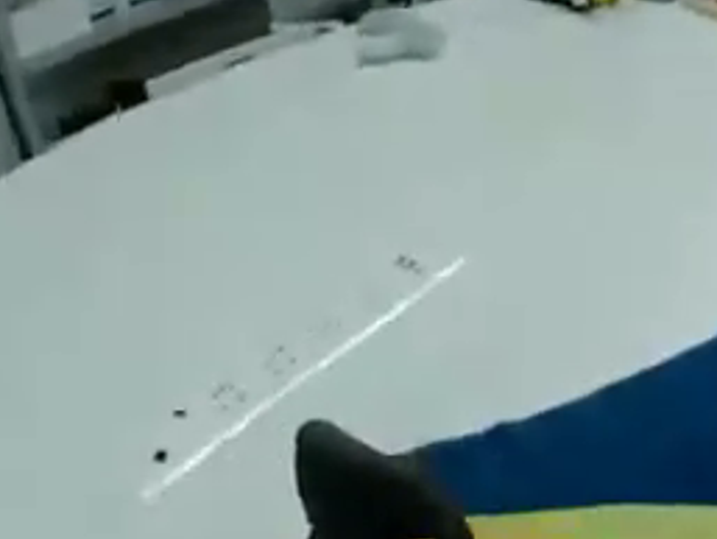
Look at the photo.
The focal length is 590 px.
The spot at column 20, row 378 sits 40.8 cm from the camera.
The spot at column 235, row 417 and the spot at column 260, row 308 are 10.0 cm apart.
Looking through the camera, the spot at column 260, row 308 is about 43.5 cm away.
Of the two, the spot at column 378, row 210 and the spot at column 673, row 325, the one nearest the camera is the spot at column 673, row 325.
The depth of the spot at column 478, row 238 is 46.6 cm.
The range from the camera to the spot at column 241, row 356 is 39.8 cm.
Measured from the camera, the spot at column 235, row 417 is 35.6 cm away.
